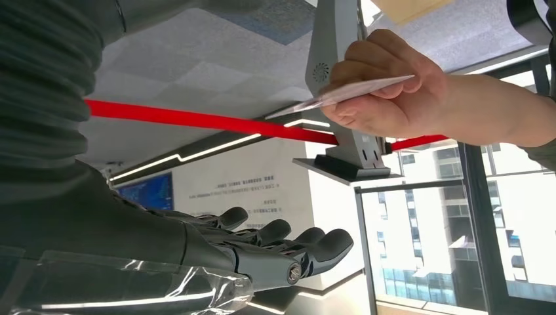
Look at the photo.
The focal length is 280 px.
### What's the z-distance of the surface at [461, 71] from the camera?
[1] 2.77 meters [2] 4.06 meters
[1] 2.77 meters

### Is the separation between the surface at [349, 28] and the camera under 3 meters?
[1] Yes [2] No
[1] Yes

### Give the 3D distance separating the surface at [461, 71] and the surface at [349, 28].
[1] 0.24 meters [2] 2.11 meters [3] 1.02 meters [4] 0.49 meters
[2] 2.11 meters

